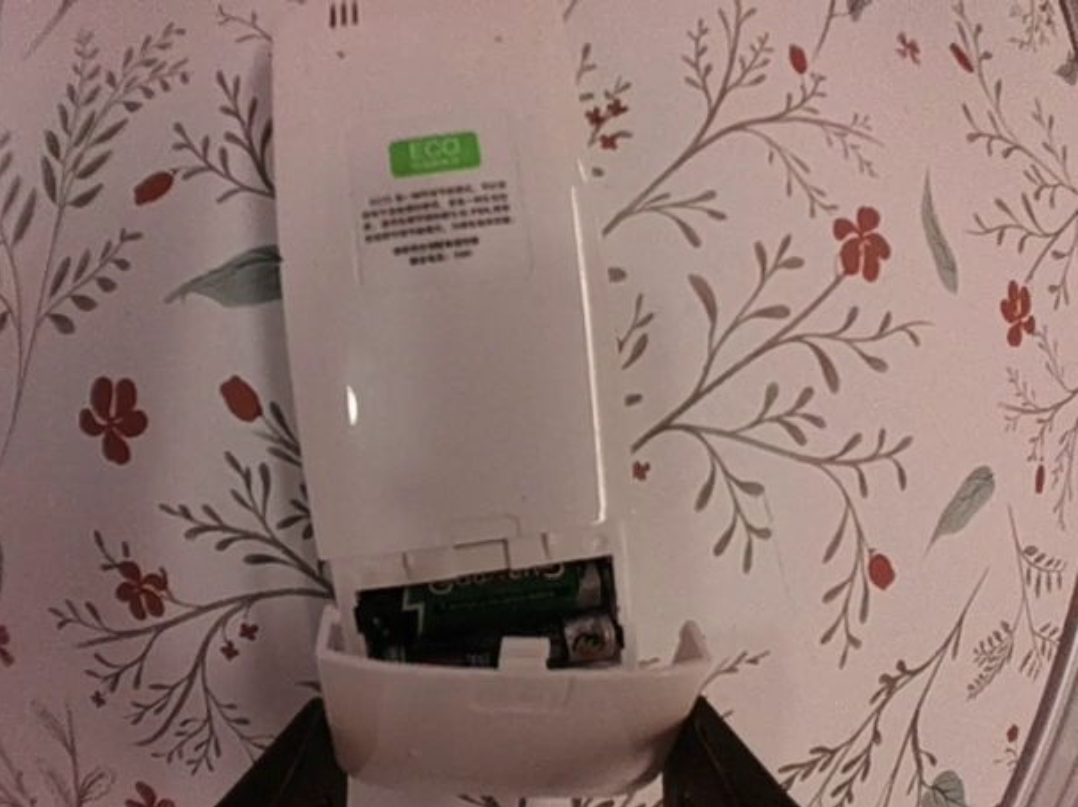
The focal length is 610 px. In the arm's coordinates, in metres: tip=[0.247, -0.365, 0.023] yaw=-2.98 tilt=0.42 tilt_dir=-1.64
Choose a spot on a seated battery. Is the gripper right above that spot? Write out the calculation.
Seated battery: at (455, 622)
Where the gripper would land: (504, 732)
Offset right in the picture ≈ -0.007 m
Offset up in the picture ≈ 0.017 m
Picture right, in the arm's axes = (cos(yaw), sin(yaw)) = (cos(-2.98), sin(-2.98)) = (-0.987, -0.161)
Picture up, in the arm's axes = (-sin(yaw), cos(yaw)) = (0.161, -0.987)
Move = offset right * picture right + offset up * picture up = -0.007 * (-0.987, -0.161) + 0.017 * (0.161, -0.987) = (0.010, -0.016) m
New position = tip + move = (0.247, -0.365) + (0.010, -0.016) = (0.257, -0.381) m
Distance to move = sqrt(0.010^2 + (-0.016)^2) = 0.019 m
Lined up (within 0.02 m)? 0.019 < 0.02, so yes
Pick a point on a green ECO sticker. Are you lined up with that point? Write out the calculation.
Green ECO sticker: at (446, 152)
Where the gripper would land: (504, 732)
Offset right in the picture ≈ -0.010 m
Offset up in the picture ≈ 0.097 m
Picture right, in the arm's axes = (cos(yaw), sin(yaw)) = (cos(-2.98), sin(-2.98)) = (-0.987, -0.161)
Picture up, in the arm's axes = (-sin(yaw), cos(yaw)) = (0.161, -0.987)
Move = offset right * picture right + offset up * picture up = -0.010 * (-0.987, -0.161) + 0.097 * (0.161, -0.987) = (0.025, -0.094) m
New position = tip + move = (0.247, -0.365) + (0.025, -0.094) = (0.272, -0.459) m
Distance to move = sqrt(0.025^2 + (-0.094)^2) = 0.097 m
Lined up (within 0.02 m)? 0.097 >= 0.02, so no
